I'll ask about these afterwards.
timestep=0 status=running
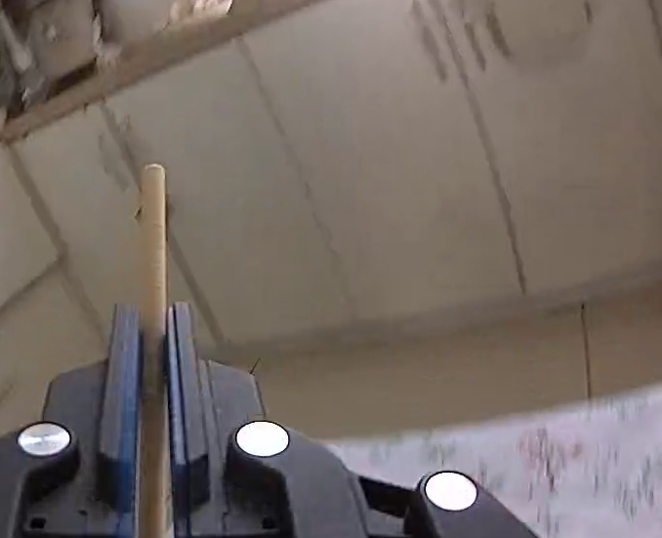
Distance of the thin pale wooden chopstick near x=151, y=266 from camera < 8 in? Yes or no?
Yes.
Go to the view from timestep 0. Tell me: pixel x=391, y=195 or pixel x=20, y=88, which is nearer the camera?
Pixel x=391, y=195, I think.
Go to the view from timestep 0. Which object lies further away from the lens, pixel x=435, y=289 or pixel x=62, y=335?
Pixel x=62, y=335, by depth.
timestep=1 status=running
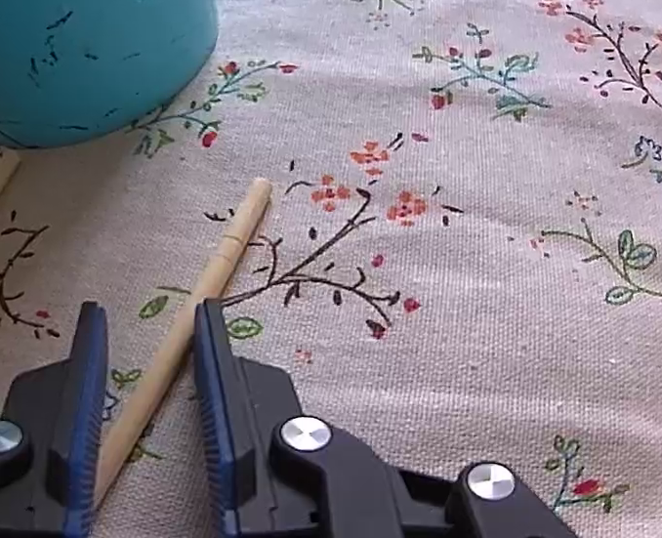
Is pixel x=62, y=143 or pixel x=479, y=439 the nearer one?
It looks like pixel x=479, y=439 is nearer.
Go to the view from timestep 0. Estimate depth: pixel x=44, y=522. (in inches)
Roughly 2.7 in from the viewpoint.
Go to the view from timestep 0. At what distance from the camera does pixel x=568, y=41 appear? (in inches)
Close to 32.4 in.
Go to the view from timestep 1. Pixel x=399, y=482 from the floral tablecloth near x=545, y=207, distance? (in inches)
Straight line: 3.4 in.
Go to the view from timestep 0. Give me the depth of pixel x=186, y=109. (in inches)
It's about 45.8 in away.
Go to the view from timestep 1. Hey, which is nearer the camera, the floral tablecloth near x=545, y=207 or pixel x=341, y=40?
Closer: the floral tablecloth near x=545, y=207
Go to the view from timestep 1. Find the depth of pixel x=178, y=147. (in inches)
The camera is 6.4 in from pixel x=178, y=147.
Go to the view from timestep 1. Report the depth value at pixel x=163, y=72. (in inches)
6.4 in, roughly.
